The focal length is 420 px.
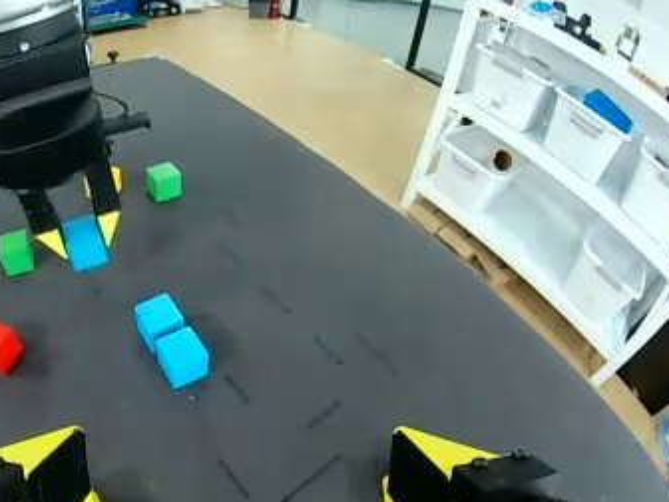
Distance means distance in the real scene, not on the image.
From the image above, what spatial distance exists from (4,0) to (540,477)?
258 millimetres

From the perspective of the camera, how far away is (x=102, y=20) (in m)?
2.545

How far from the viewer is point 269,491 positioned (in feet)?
0.826

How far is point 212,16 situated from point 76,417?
412.3cm

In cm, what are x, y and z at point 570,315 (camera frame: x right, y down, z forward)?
(90.2, 21.7, 139.8)

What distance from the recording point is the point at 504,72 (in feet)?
4.191

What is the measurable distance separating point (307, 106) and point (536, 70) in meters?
1.407

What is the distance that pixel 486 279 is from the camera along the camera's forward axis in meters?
1.627

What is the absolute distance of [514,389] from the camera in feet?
1.202

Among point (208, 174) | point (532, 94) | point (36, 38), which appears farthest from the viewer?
point (532, 94)

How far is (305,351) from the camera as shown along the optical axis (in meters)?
0.343

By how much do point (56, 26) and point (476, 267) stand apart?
1689mm

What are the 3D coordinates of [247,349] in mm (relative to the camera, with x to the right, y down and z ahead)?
(-70, 80, 332)

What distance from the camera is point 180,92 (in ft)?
2.119

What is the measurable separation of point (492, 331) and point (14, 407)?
0.443 metres

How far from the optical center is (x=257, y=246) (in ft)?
1.381

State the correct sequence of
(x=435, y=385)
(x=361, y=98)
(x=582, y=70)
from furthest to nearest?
(x=361, y=98) > (x=582, y=70) > (x=435, y=385)

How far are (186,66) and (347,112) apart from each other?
1113 mm

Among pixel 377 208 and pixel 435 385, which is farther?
pixel 377 208

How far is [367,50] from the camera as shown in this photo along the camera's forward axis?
350.5 centimetres

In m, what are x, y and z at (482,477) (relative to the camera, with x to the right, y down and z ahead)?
(0.031, 0.043, 0.071)

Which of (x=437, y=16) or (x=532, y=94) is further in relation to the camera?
(x=437, y=16)

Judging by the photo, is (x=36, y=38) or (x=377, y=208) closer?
(x=36, y=38)
